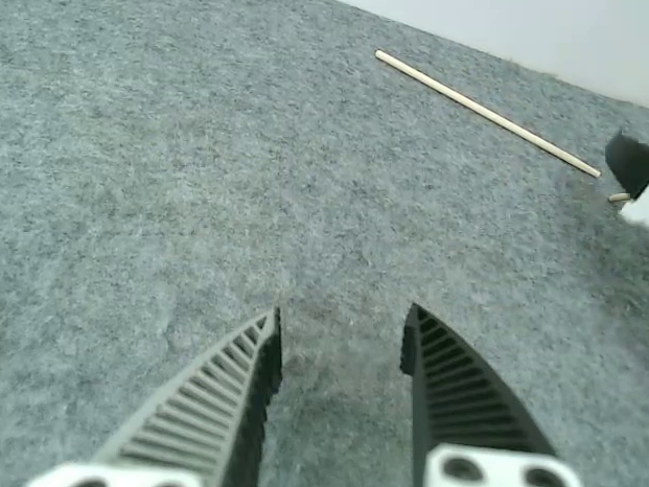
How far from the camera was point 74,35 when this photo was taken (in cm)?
28.1

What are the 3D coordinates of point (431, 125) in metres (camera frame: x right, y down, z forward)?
(0.076, -0.084, 0.339)

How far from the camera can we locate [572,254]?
302 mm

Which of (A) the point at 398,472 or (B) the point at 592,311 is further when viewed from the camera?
(B) the point at 592,311

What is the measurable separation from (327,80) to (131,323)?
22.0 cm

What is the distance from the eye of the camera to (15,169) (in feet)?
0.705

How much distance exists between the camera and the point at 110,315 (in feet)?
0.625

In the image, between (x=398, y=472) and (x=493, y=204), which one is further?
(x=493, y=204)

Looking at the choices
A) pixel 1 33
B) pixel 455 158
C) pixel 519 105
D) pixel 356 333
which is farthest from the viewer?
pixel 519 105

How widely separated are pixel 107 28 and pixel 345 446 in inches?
10.96

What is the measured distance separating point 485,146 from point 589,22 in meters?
0.174

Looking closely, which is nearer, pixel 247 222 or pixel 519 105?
pixel 247 222

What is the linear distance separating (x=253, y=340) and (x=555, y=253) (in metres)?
0.242

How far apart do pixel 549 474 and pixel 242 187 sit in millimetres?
205

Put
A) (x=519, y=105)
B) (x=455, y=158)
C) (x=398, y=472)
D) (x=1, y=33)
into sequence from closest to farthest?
(x=398, y=472) → (x=1, y=33) → (x=455, y=158) → (x=519, y=105)

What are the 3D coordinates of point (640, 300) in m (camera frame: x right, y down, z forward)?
(0.196, 0.035, 0.296)

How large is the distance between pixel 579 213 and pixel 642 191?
4.07 inches

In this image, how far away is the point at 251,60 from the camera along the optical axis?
32.1 cm

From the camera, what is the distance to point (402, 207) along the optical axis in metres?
0.280

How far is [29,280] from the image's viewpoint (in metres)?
0.188

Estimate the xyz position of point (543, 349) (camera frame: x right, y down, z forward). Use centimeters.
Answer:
(11.5, 5.6, 24.9)

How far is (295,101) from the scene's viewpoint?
0.308m

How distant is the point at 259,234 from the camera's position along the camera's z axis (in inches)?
9.31
